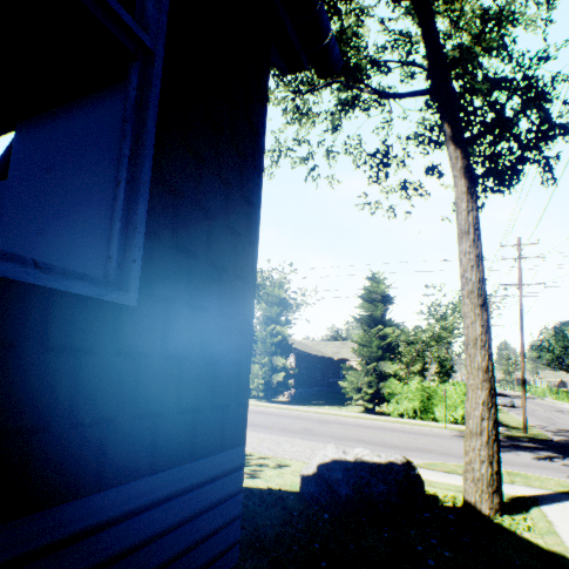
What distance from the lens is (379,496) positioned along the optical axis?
26.2 feet

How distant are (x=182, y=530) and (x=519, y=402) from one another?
6777 cm

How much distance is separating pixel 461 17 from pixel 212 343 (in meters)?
16.3

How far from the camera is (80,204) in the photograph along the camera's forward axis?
3590mm

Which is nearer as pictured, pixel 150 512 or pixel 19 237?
pixel 150 512

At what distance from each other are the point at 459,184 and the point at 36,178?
388 inches

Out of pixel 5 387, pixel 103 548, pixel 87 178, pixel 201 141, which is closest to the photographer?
pixel 5 387

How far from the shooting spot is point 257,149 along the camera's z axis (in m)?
2.99

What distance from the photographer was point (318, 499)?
842 centimetres

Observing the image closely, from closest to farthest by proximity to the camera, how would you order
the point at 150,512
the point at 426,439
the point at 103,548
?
1. the point at 103,548
2. the point at 150,512
3. the point at 426,439

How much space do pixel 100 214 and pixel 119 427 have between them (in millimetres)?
2486

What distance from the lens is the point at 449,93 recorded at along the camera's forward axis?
1053 cm

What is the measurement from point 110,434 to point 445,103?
1151 cm

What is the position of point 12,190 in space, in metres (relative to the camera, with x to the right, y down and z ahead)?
(-3.11, -1.06, 4.13)

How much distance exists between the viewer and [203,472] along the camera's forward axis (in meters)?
2.12

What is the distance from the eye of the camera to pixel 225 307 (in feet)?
8.01

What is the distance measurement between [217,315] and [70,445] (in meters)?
1.16

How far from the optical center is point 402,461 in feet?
29.3

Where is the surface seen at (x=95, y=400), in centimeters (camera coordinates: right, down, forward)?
(-79, 48, 146)

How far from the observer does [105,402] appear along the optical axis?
4.94ft

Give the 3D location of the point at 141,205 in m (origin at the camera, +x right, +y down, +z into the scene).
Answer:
(-0.68, -0.37, 1.76)

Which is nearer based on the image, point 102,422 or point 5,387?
point 5,387
